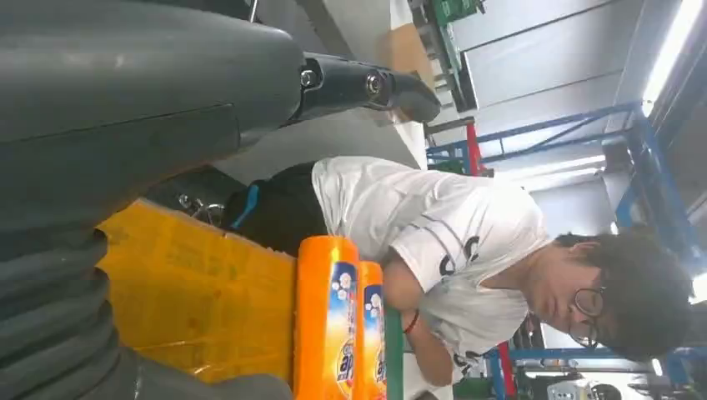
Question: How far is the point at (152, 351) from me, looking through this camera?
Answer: 10.9 inches

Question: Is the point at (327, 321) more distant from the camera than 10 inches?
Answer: yep

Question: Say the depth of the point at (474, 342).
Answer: 36.0 inches

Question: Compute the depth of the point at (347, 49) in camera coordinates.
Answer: 29.2 inches

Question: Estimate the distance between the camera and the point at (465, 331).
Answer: 35.5 inches

